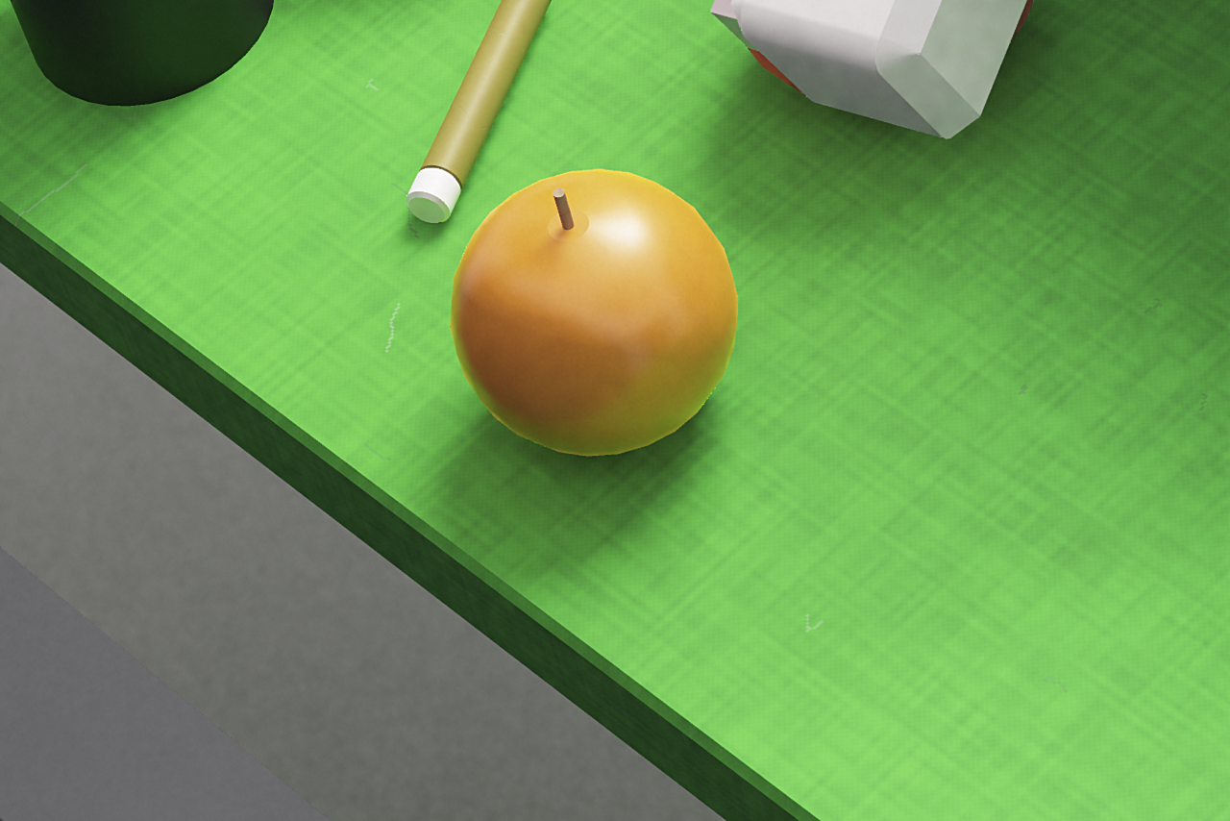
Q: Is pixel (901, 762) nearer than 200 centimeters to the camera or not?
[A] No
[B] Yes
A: B
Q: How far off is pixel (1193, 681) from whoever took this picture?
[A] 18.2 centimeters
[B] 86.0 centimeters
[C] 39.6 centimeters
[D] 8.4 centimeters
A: B
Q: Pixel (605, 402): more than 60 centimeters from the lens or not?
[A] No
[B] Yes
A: B
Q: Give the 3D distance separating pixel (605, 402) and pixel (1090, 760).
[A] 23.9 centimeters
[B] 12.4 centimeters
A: B
